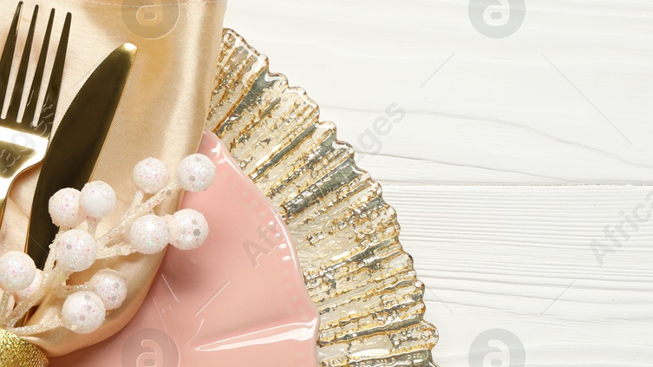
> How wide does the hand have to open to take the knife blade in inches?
0.6 in
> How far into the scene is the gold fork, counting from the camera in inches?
17.4 in
